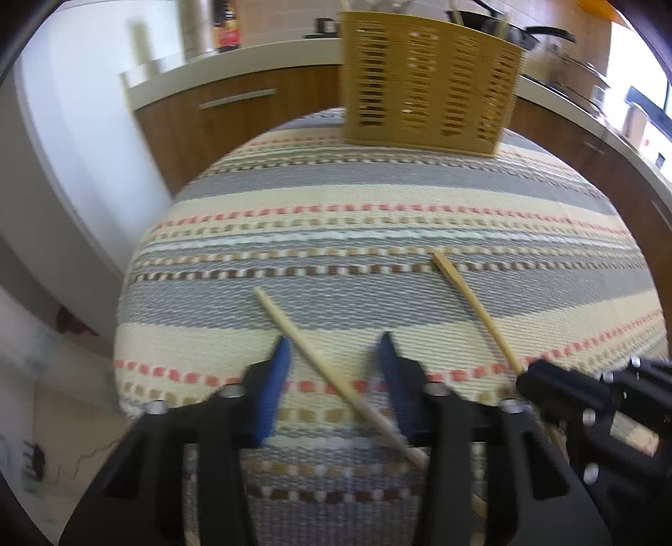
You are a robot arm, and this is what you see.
- distance camera the tan slotted utensil basket near (429, 84)
(Unit: inches)
= 7.0
- How far does the point at (547, 329) lie from the point of view of this shot? (Unit: inches)
= 4.9
- Between the striped woven cloth near (377, 188) and the tan slotted utensil basket near (429, 84), what's the distance? (Unit: inches)
= 4.8
- For the point at (370, 136) and the striped woven cloth near (377, 188), which is farther from the camera?
= point at (370, 136)
